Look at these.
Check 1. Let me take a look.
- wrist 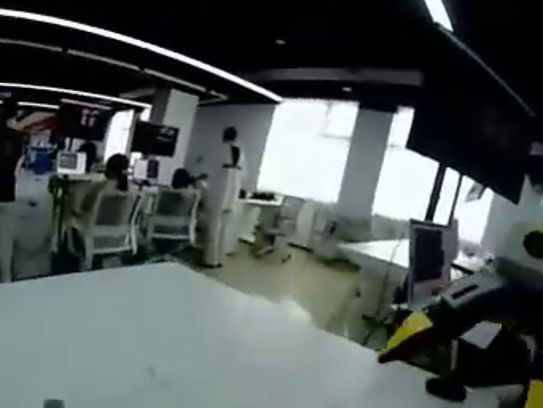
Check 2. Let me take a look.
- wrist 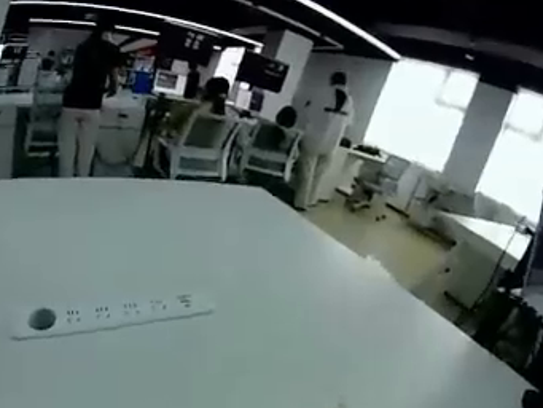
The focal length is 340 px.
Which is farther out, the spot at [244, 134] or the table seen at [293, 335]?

the spot at [244, 134]

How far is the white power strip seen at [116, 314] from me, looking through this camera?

0.40m

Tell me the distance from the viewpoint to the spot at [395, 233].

3.97m

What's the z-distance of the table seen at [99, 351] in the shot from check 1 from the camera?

0.58m

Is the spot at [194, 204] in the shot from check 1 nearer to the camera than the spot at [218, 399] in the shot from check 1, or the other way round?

the spot at [218, 399] in the shot from check 1

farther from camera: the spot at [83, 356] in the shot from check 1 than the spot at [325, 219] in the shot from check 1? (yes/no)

no

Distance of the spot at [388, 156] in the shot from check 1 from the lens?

4.80m

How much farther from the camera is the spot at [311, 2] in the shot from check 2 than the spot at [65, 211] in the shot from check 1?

1.03m

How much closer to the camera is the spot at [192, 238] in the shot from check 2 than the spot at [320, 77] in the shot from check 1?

3.88m

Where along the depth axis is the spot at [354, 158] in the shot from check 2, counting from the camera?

4.45m

